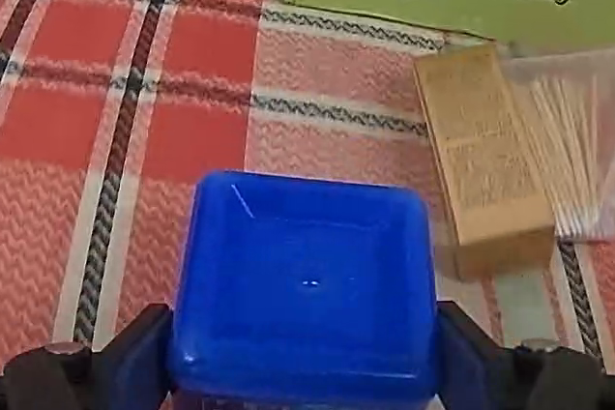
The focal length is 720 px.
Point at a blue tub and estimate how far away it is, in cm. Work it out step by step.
Position in the image: (305, 310)
Endpoints: (172, 313), (434, 338)
Size in pixels = sqrt((434 - 172)^2 + (338 - 313)^2) = 263 px
True size: about 5.0 cm
Distance = focal length * true size / size in pixels = 720 * 5.0 / 263 = 13.7 cm
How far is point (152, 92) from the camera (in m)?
0.25
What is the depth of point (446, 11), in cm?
29.9
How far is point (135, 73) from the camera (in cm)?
25.4
